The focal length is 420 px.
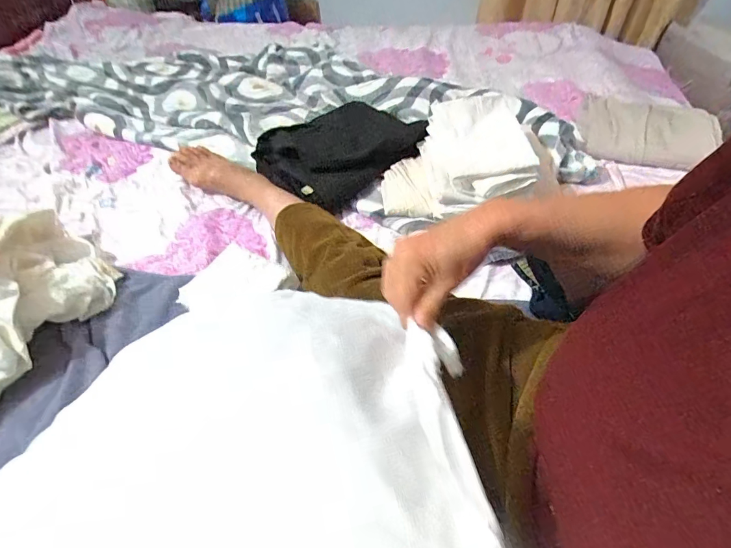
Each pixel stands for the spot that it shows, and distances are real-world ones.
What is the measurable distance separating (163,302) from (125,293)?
0.067 m

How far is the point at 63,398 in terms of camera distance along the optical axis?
1.830ft

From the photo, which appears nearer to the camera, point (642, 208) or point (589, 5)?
point (642, 208)

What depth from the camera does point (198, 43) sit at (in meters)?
1.348

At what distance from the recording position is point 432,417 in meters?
0.315

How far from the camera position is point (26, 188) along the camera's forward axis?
0.863 metres

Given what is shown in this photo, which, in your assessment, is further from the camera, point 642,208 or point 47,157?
point 47,157

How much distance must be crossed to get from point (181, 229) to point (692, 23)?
195.6cm

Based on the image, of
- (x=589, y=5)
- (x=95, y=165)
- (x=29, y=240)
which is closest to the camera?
(x=29, y=240)

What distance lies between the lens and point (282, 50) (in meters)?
1.175

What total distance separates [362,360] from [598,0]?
1780mm

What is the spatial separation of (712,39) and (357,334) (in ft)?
6.667

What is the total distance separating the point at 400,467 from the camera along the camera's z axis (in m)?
0.278

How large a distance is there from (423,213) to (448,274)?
37.7cm

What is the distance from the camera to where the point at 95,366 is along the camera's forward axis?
23.05 inches

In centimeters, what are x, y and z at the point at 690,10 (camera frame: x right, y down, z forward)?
(120.2, -97.6, 154.4)

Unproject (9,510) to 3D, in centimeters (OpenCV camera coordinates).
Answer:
(-24.8, 16.5, 29.3)

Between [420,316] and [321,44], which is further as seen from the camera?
[321,44]

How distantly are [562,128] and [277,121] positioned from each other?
2.032ft

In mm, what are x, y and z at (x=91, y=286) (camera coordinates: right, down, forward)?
(-423, 20, 647)

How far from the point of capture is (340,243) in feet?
2.063

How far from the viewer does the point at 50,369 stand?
0.579 m

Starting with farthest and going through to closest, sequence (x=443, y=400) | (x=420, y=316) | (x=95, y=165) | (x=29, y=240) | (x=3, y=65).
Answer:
1. (x=3, y=65)
2. (x=95, y=165)
3. (x=29, y=240)
4. (x=420, y=316)
5. (x=443, y=400)
